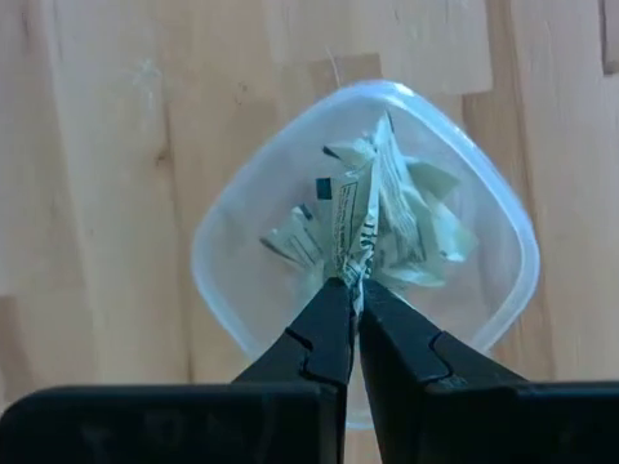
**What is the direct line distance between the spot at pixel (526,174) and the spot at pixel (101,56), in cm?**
roughly 17.8 centimeters

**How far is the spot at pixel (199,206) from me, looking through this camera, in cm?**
I'd say 17.3 centimeters.

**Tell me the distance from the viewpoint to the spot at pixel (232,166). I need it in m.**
Estimated at 0.171 meters.

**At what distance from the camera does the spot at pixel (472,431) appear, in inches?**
The spot at pixel (472,431) sits about 1.9 inches away.

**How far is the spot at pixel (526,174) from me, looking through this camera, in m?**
It's roughly 0.165 meters from the lens.

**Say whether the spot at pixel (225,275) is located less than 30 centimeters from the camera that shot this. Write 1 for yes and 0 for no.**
1

